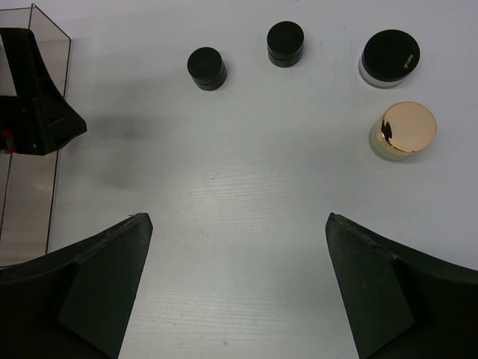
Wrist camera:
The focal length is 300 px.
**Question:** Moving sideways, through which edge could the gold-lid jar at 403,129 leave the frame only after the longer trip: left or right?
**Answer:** Left

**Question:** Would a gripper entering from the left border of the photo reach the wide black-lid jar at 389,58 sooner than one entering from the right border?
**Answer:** No

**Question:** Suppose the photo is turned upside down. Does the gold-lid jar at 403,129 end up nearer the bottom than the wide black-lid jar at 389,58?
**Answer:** No

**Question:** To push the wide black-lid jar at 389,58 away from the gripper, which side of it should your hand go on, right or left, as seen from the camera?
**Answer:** Left

